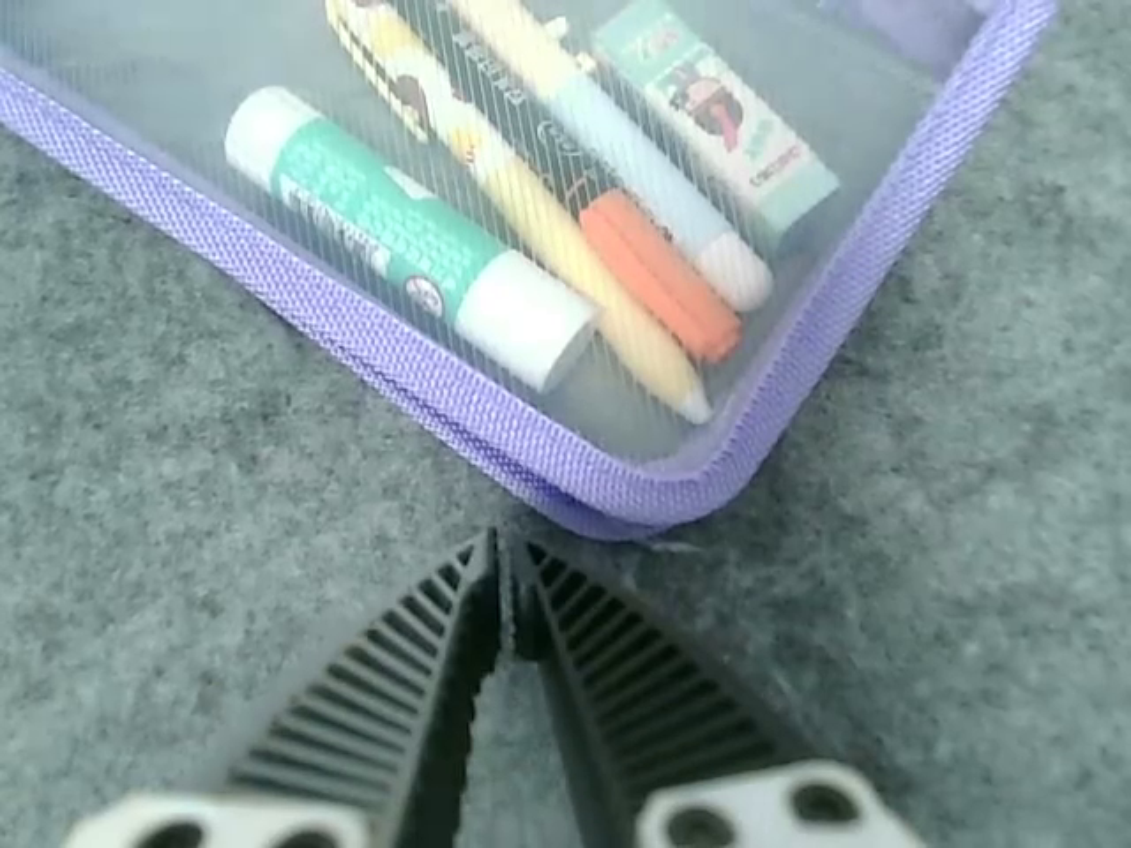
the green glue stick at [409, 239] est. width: 2.0 centimetres
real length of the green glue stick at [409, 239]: 8.4 centimetres
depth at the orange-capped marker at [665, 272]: 16.8 centimetres
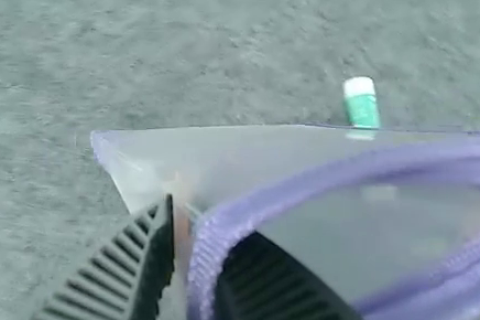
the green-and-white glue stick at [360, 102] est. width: 2.1 centimetres
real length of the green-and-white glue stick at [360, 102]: 3.6 centimetres
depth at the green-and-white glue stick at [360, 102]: 33.3 centimetres
